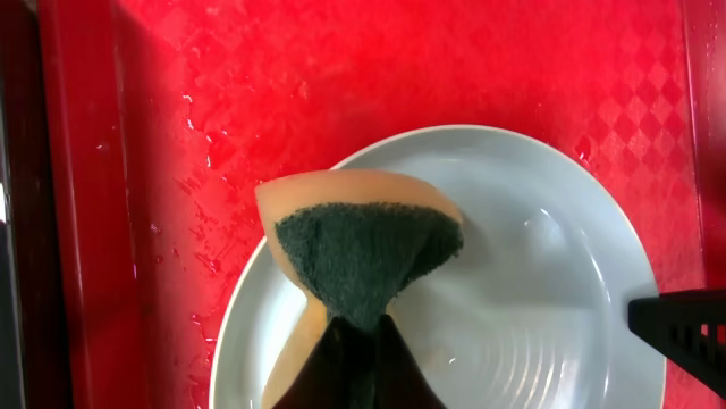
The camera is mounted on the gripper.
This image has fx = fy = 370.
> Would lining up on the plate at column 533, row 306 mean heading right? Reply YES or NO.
YES
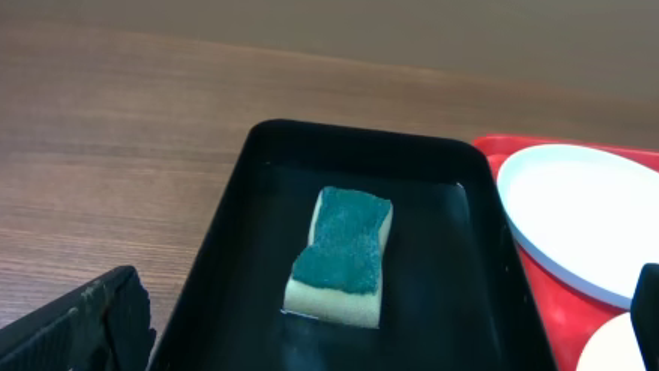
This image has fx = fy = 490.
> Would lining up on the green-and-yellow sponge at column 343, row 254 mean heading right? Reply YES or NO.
NO
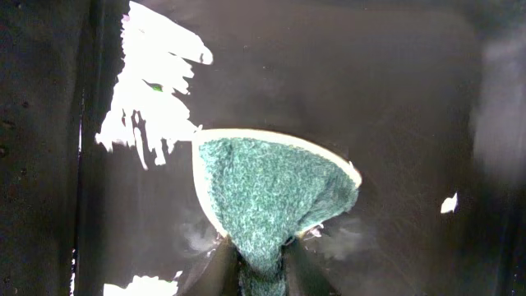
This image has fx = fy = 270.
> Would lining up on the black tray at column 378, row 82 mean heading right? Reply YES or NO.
YES
